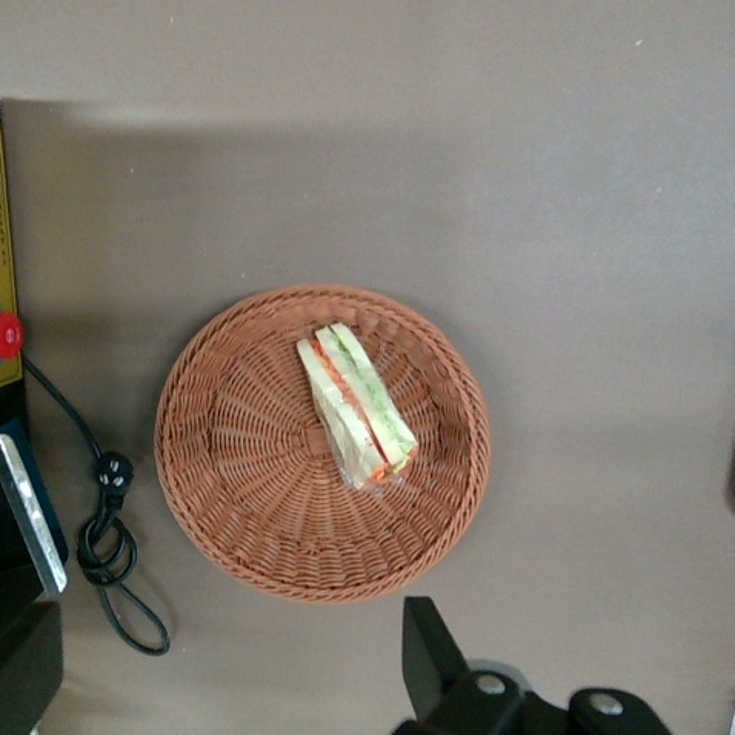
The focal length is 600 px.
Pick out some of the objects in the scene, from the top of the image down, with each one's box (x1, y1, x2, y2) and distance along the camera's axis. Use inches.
brown wicker basket: [155, 286, 489, 603], 22.8 in
wrapped sandwich: [297, 323, 418, 489], 17.9 in
black power cord: [22, 355, 171, 657], 22.6 in

